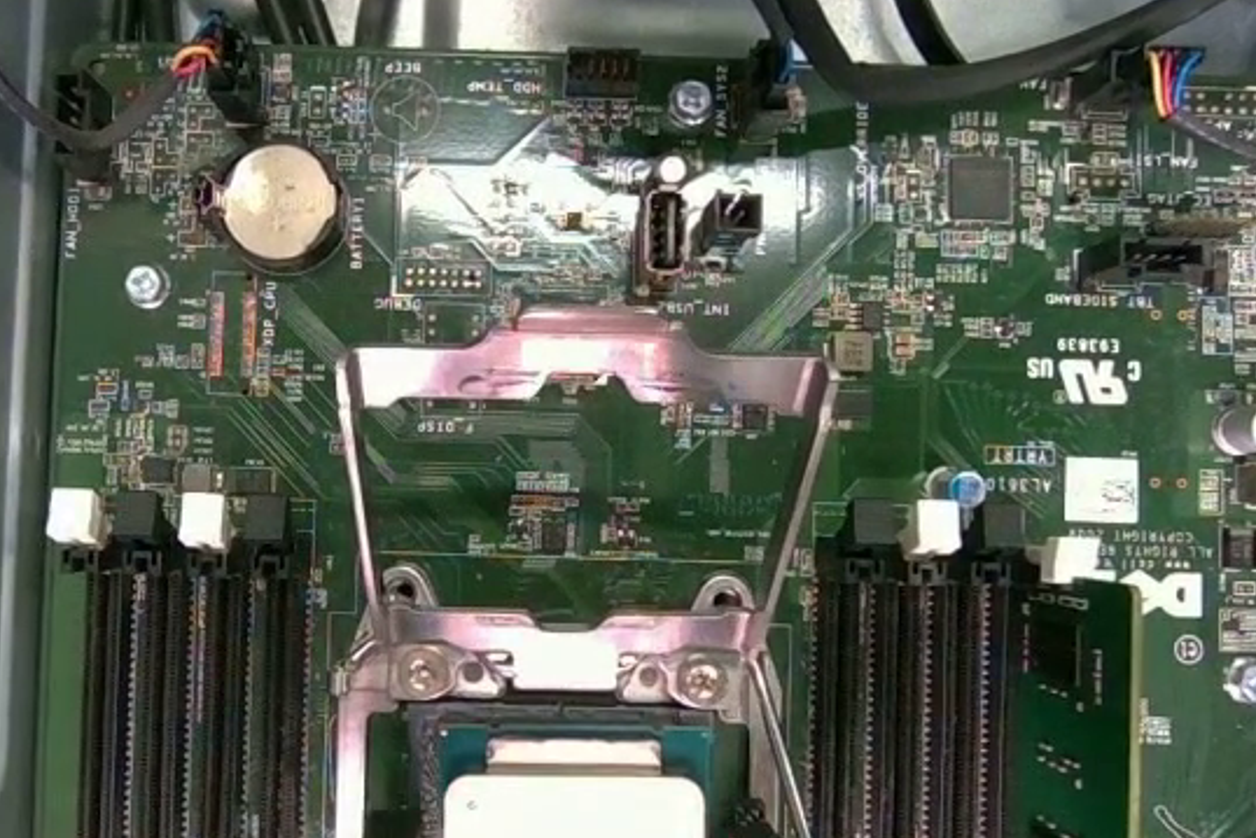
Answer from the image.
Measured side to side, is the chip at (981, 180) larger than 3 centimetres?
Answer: no
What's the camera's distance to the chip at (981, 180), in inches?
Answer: Roughly 6.4 inches.
